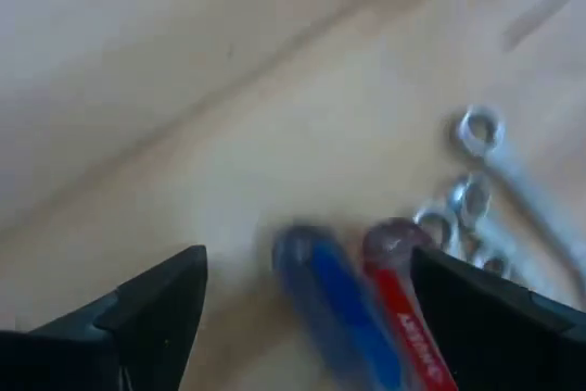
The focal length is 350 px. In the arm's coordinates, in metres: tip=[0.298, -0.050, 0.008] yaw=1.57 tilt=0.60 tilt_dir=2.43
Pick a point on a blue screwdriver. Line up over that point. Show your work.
Blue screwdriver: at (332, 307)
Spot straight below the gripper: (304, 259)
Offset right in the image ≈ 0.008 m
Offset up in the image ≈ -0.016 m
Image right, in the arm's axes = (cos(yaw), sin(yaw)) = (cos(1.57), sin(1.57)) = (0.001, 1.000)
Image up, in the arm's axes = (-sin(yaw), cos(yaw)) = (-1.000, 0.001)
Move = offset right × image right + offset up × image up = 0.008 × (0.001, 1.000) + (-0.016) × (-1.000, 0.001) = (0.016, 0.008) m
Goal = tip + move = (0.298, -0.050) + (0.016, 0.008) = (0.314, -0.042) m
Length of the move = √(0.016² + 0.008²) = 0.018 m
Already lined up (within 0.02 m)? 0.018 < 0.02, so yes
